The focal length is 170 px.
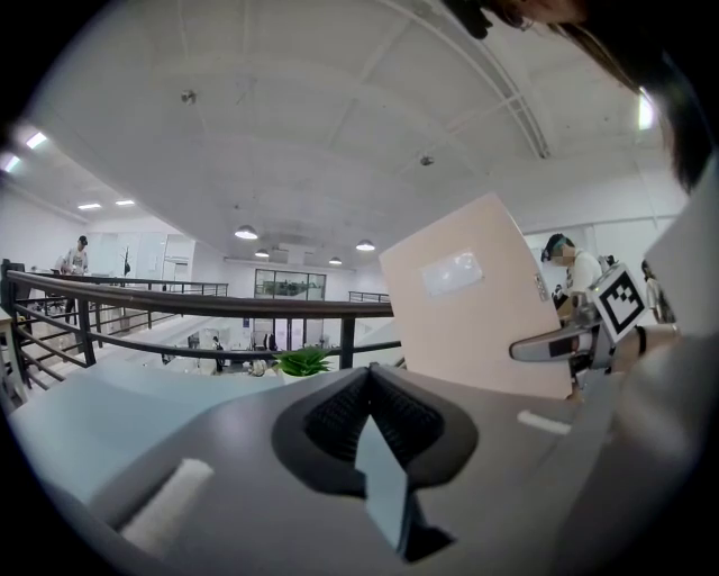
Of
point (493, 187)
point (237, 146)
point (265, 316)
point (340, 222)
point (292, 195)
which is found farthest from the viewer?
point (340, 222)

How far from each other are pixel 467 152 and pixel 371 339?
3516mm

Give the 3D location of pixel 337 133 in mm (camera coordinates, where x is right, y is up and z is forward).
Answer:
(-367, 2332, 2089)

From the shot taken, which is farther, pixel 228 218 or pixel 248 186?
pixel 228 218

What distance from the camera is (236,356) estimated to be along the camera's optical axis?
548 mm

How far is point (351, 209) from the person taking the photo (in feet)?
13.503

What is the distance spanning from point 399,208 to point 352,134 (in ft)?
7.354

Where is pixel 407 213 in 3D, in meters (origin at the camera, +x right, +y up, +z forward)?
(1.212, 1.880, 4.202)

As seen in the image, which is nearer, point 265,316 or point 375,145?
point 265,316

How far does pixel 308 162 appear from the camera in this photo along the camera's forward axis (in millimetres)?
2617

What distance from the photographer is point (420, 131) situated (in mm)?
1962

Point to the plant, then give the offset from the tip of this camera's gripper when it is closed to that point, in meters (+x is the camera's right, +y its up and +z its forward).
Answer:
[300,362], offset (-0.164, -0.148, 0.287)

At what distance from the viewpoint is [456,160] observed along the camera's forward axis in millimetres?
2417

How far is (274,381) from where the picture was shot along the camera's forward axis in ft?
1.556

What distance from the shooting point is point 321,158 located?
2.556m

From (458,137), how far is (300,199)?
11.173ft

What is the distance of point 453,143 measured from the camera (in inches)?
82.03

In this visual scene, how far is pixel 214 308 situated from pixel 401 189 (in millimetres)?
3853
